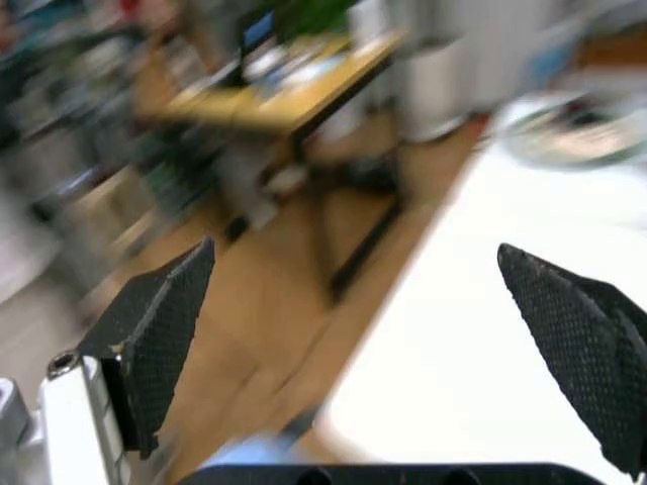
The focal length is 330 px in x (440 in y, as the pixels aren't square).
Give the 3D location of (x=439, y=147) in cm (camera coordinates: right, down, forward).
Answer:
(87.6, -53.4, 241.7)

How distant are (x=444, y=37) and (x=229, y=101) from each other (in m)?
1.665

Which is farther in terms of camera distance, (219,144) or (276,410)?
(219,144)

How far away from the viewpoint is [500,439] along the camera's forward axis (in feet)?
1.105

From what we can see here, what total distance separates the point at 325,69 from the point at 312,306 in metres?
0.849

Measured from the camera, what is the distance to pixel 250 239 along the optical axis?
214.5cm

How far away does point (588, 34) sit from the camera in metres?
1.736

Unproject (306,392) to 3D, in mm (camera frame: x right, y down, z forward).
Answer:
(-59, 466, 1354)

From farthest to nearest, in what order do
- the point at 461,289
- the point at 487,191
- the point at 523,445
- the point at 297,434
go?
the point at 297,434 → the point at 487,191 → the point at 461,289 → the point at 523,445

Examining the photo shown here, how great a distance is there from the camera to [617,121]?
65.7 centimetres

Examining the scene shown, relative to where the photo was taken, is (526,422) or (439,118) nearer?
(526,422)

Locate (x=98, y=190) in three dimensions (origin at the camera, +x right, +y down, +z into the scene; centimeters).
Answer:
(-146.7, -25.9, 213.2)

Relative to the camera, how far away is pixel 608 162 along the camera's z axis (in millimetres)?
585

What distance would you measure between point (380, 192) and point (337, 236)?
424 millimetres

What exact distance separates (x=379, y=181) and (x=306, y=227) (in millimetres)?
507

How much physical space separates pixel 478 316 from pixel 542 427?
4.92 inches

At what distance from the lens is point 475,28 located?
7.561 ft

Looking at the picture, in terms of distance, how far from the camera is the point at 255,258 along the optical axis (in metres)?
2.015

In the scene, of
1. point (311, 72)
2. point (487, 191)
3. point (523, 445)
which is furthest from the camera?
point (311, 72)

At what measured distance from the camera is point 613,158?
58.7 centimetres

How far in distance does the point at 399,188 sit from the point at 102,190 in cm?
193.3

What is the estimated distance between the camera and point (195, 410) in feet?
4.609

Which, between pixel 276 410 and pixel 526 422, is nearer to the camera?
pixel 526 422
